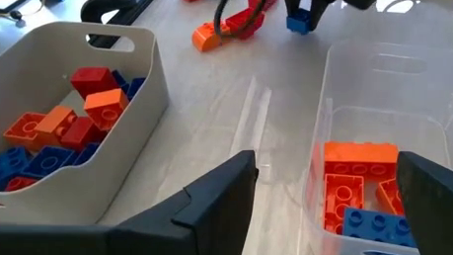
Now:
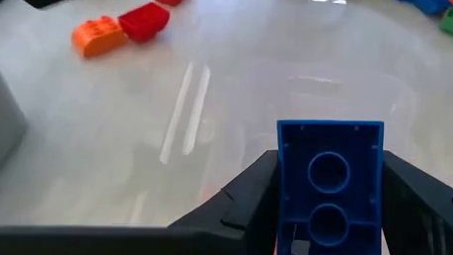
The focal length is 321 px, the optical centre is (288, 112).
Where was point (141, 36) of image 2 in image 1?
[243, 33]
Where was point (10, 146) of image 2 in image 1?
[161, 112]
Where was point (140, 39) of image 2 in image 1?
[242, 36]
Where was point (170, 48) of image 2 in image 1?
[265, 42]
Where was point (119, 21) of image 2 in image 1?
[227, 22]
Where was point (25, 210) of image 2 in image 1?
[176, 155]
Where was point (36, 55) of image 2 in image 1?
[167, 51]
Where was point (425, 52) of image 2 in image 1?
out of view
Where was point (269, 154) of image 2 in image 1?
on the gripper
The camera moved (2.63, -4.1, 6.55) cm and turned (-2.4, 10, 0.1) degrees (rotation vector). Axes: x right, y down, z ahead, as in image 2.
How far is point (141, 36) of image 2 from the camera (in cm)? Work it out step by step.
Match in image 1: (243, 33)
Lens distortion: small
Without the rotation = (243, 33) rotated by (2.4, -10, -0.1) degrees = (183, 15)
Disparity in x = 183 - 141 = 42 px
Pixels from centre = 183 - 288 = -105 px
Depth = (focal length * move right - pixels from centre * move ahead) / disparity = (321 * 2.63 - (-105) * 6.55) / 42 = (844.23 - (-687.75)) / 42 = 1531.98 / 42 = 36.5 cm
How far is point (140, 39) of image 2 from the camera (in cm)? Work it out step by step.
Match in image 1: (242, 36)
Lens distortion: small
Without the rotation = (242, 36) rotated by (2.4, -10, -0.1) degrees = (182, 18)
Disparity in x = 182 - 140 = 42 px
Pixels from centre = 182 - 288 = -106 px
Depth = (focal length * move right - pixels from centre * move ahead) / disparity = (321 * 2.63 - (-106) * 6.55) / 42 = (844.23 - (-694.3)) / 42 = 1538.53 / 42 = 36.6 cm
